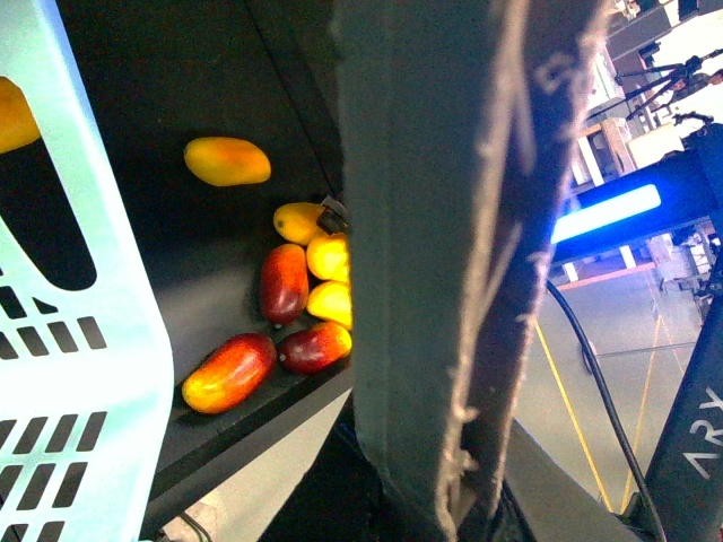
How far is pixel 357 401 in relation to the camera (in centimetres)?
6.6

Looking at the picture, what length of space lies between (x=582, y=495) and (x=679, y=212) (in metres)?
0.268

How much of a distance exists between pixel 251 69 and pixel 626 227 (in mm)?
599

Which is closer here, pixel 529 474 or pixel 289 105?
pixel 529 474

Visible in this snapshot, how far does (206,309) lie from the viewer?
0.511 meters

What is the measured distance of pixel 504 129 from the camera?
0.046m

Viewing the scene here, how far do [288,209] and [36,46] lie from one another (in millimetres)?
468

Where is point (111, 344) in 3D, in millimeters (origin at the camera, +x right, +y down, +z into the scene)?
(-129, 35, 230)

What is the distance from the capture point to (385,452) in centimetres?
6.6

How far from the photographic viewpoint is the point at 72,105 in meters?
0.173

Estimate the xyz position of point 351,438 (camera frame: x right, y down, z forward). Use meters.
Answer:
(-0.002, 0.026, 0.073)

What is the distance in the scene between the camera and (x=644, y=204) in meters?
0.280

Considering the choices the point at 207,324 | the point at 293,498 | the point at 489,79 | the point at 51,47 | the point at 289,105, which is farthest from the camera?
the point at 289,105

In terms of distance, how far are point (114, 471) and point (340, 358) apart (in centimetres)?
40.1

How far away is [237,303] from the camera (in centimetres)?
54.8

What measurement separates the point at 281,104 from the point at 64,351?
57.4cm

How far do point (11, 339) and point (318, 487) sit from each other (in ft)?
0.799

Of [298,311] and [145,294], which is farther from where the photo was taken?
[298,311]

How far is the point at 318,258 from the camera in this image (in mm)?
625

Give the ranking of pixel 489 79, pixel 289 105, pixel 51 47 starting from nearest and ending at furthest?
pixel 489 79, pixel 51 47, pixel 289 105

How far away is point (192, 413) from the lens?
0.453 m

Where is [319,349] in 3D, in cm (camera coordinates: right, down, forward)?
(-5.4, 9.1, 57.4)

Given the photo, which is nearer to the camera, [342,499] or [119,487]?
[342,499]
